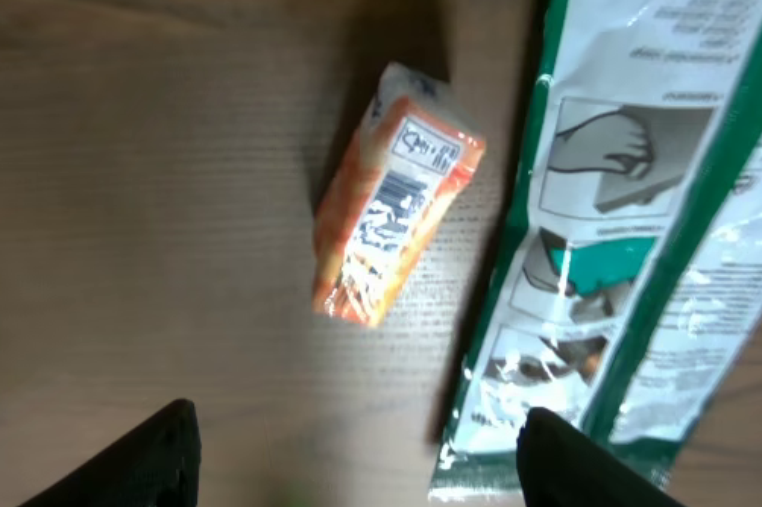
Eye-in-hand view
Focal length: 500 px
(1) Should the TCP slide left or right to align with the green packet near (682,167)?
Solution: right
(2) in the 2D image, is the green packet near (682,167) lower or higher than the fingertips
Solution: higher
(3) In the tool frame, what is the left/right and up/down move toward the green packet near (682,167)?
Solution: right: 10.9 cm and up: 2.6 cm
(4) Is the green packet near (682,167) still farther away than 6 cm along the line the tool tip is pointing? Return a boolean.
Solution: true
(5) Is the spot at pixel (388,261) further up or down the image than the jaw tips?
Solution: up
